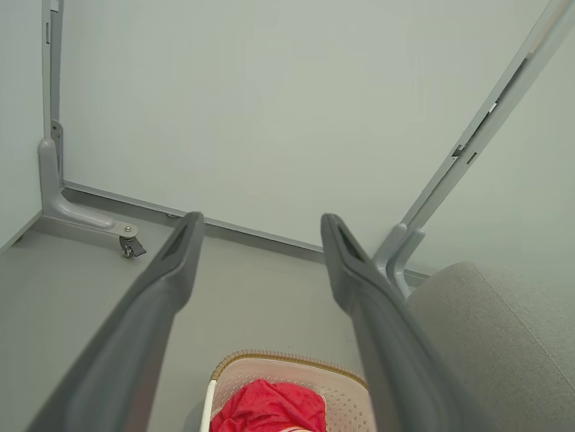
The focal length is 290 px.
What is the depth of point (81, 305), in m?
0.597
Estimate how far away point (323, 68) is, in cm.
63.8
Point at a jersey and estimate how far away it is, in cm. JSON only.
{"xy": [272, 405], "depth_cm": 44.6}
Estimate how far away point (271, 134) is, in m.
0.714
